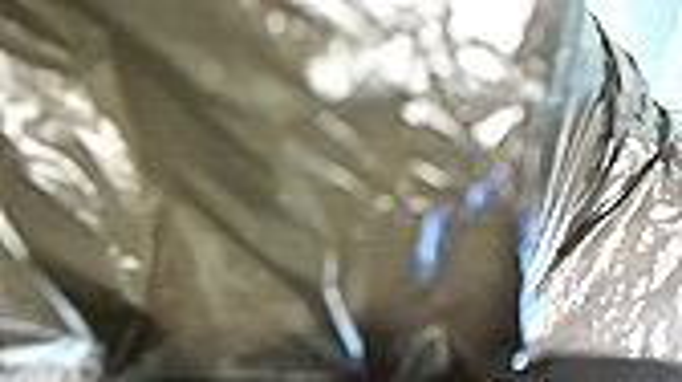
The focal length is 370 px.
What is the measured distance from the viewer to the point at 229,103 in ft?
0.277

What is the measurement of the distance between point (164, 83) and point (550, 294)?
0.450ft

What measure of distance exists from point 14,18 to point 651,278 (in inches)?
8.51

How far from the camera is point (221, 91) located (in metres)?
0.083

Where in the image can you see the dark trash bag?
(233, 184)

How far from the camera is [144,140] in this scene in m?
0.083

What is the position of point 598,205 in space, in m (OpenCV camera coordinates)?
(0.094, 0.005, 0.134)

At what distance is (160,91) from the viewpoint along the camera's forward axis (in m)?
0.081

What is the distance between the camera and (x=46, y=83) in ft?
0.251

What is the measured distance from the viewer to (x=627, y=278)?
14.3cm

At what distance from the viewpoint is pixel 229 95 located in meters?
0.084

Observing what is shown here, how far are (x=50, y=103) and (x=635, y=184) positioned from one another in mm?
184

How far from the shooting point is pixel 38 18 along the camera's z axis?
0.242ft

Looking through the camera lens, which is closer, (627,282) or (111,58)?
(111,58)

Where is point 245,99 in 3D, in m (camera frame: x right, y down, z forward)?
(-0.022, -0.021, 0.085)

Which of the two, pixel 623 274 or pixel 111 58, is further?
pixel 623 274

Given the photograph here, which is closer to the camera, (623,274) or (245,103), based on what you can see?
(245,103)
